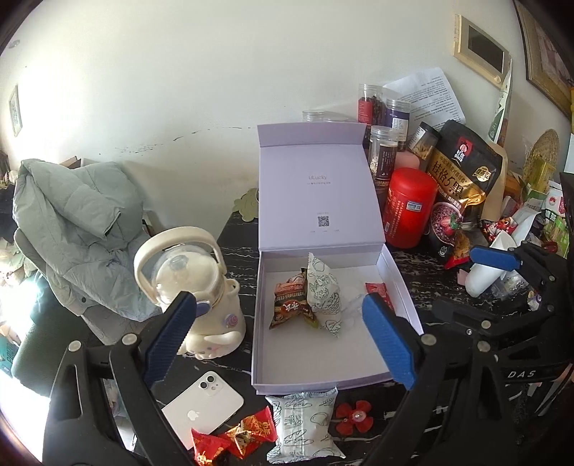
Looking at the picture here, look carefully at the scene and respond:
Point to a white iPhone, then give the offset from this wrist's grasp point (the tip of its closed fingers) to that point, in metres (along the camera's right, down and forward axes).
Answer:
[202,407], offset (-0.103, 0.202, 0.077)

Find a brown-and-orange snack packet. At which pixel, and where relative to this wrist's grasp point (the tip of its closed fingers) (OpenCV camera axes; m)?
[291,303], offset (0.015, 0.067, 0.163)

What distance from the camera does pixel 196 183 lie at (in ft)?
2.27

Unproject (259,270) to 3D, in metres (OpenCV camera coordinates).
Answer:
(-0.033, 0.064, 0.341)

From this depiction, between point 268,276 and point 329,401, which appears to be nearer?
point 329,401

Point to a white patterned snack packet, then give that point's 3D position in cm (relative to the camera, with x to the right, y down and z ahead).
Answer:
[322,297], at (5.3, 8.6, 26.6)

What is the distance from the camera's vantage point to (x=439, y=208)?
1.258 ft

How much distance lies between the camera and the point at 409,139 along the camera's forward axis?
43.8 centimetres

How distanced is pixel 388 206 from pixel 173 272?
40.5 centimetres

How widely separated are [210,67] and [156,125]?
0.866 feet

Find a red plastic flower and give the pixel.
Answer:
(353,417)

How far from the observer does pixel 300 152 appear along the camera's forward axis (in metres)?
0.44

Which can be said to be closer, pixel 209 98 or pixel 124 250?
pixel 209 98

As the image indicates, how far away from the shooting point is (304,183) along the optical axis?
41.1cm

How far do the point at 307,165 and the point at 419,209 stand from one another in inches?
9.42

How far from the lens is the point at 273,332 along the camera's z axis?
1.011ft

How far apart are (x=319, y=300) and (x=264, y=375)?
13.1 cm

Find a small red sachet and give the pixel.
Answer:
(377,290)

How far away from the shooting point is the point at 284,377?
0.820ft

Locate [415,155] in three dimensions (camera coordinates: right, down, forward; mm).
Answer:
(316, -173, 423)

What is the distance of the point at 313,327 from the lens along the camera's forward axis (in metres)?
0.31

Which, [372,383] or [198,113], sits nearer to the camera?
[372,383]

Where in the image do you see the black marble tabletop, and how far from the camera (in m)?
(236, 257), 0.446 m
